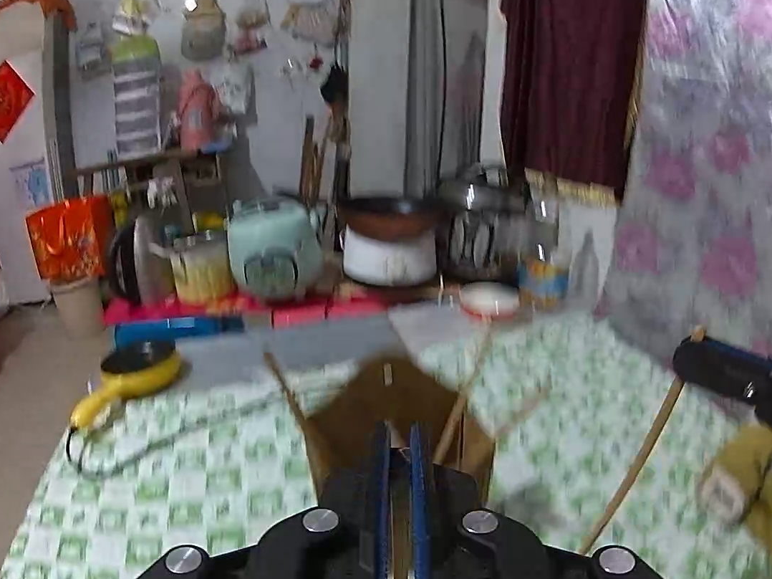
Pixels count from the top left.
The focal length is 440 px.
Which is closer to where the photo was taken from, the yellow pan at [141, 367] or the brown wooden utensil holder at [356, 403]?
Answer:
brown wooden utensil holder
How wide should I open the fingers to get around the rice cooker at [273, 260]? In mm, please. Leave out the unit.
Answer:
201
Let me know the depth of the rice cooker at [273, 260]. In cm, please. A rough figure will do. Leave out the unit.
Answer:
89
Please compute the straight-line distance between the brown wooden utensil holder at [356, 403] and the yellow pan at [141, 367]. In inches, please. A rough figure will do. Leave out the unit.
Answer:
19
